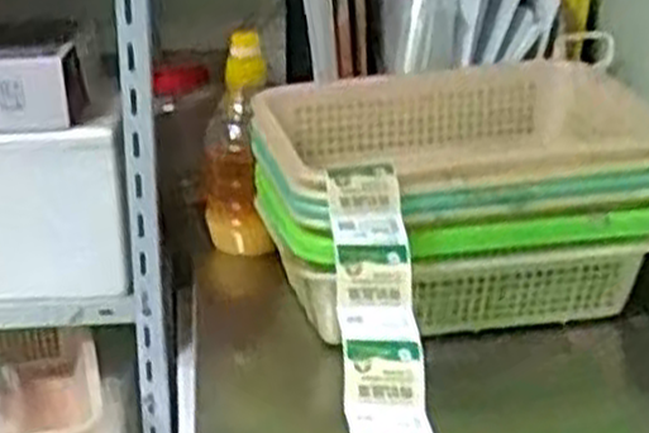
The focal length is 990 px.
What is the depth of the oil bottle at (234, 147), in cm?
110.4
